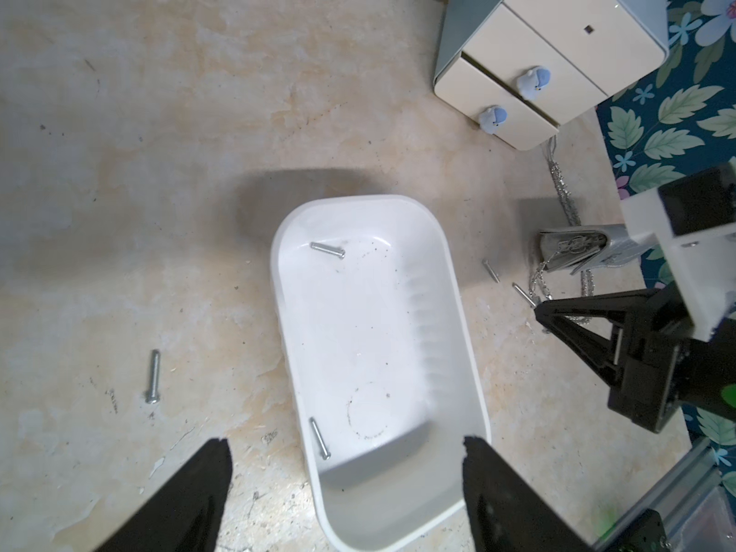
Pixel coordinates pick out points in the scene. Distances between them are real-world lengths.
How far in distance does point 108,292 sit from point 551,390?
480 millimetres

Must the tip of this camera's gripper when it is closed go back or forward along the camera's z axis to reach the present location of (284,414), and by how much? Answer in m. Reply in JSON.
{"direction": "forward", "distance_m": 0.162}

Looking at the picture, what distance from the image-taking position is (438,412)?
1.026 ft

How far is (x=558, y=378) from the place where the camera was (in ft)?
1.353

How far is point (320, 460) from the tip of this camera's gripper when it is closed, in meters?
0.198

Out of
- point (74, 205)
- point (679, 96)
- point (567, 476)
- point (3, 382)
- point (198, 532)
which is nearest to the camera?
point (198, 532)

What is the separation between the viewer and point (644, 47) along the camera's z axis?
311 millimetres

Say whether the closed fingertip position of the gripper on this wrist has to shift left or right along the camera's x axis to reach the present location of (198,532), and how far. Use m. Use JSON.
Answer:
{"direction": "left", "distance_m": 0.039}

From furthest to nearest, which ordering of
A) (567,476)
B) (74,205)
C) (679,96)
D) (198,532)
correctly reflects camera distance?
(679,96) → (567,476) → (74,205) → (198,532)

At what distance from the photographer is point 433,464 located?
0.937 feet

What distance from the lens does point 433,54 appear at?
1.362ft

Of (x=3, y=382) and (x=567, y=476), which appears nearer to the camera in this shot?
(x=3, y=382)

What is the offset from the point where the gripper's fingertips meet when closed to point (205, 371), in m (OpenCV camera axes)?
(-0.125, 0.020, 0.142)

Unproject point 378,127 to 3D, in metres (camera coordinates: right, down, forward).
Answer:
(0.011, -0.159, 0.354)

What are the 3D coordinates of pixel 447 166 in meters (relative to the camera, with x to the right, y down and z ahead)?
(0.098, -0.128, 0.390)

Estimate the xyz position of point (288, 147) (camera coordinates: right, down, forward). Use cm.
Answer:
(-7.9, -11.8, 30.1)

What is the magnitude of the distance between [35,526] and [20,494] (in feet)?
0.068

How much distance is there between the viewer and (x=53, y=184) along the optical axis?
0.215 m

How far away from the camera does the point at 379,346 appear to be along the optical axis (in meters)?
0.305

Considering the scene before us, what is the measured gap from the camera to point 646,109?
54.4cm

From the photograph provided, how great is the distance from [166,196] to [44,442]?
0.582 feet

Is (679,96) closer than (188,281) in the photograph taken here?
No

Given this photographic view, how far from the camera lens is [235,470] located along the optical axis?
235 mm

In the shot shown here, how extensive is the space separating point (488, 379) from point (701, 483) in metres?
0.477

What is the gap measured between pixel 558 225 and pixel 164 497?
532 mm

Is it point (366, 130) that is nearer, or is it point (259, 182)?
point (259, 182)

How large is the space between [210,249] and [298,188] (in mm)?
97
